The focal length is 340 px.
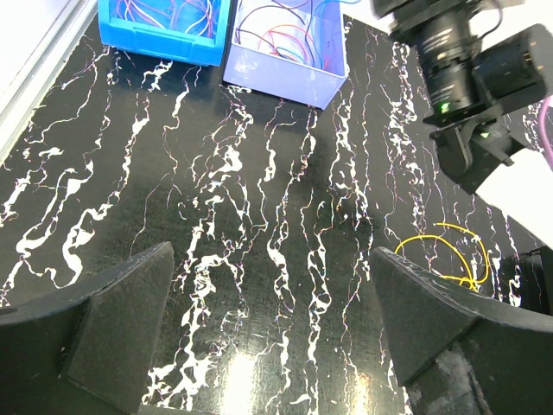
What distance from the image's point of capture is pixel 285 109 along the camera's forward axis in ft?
1.69

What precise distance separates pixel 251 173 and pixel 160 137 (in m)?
0.12

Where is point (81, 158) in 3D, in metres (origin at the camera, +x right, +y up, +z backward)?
(-0.226, 0.060, -0.385)

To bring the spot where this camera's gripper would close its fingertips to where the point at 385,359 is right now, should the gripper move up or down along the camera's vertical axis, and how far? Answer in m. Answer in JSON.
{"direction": "down", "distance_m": 0.030}

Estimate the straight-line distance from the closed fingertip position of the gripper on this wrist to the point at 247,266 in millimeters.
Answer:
256

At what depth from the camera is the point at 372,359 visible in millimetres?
403

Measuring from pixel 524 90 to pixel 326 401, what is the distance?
37.3cm

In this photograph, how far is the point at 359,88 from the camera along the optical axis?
1.931 ft

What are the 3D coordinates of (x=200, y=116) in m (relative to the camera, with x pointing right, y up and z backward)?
(-0.106, 0.129, -0.460)

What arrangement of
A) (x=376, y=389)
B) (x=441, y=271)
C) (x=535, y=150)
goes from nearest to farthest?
(x=376, y=389) → (x=441, y=271) → (x=535, y=150)

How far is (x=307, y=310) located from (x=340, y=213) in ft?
0.48

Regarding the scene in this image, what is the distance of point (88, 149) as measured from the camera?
15.44 inches

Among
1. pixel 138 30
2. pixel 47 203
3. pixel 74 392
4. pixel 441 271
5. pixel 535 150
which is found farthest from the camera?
pixel 535 150

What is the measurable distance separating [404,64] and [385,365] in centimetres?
68.2

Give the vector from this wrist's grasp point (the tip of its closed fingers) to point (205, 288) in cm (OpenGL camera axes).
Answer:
(-7.9, -6.7, -22.5)

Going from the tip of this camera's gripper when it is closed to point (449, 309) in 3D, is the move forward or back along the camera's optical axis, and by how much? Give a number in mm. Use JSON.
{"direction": "back", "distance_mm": 69}

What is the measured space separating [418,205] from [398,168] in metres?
0.07

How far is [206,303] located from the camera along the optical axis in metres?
0.37

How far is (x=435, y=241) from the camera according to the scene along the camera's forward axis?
0.51m

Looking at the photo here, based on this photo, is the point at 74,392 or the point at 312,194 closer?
the point at 74,392

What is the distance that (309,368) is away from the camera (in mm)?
376

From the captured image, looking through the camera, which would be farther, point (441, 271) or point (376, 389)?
point (441, 271)

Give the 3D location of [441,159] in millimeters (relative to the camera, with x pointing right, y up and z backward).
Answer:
(192, 60, -391)

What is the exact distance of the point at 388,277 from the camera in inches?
4.77

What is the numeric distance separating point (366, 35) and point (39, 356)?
2.422 ft

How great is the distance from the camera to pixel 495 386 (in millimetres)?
62

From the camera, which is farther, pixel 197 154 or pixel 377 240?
pixel 377 240
